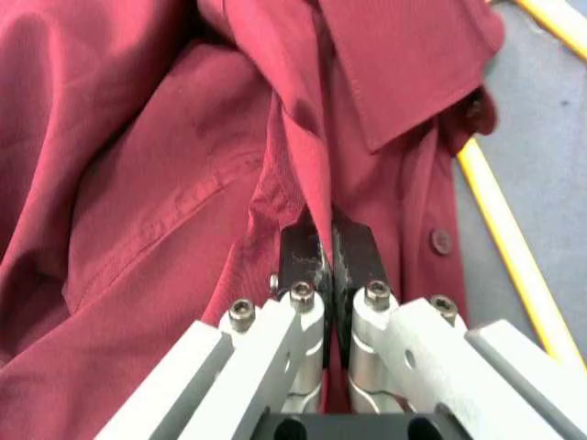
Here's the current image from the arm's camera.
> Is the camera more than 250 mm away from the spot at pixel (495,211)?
nope
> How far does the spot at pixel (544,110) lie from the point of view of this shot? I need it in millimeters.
177 mm
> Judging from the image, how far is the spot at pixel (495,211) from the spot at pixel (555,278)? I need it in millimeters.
40 mm
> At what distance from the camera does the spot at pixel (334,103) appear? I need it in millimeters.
156 mm
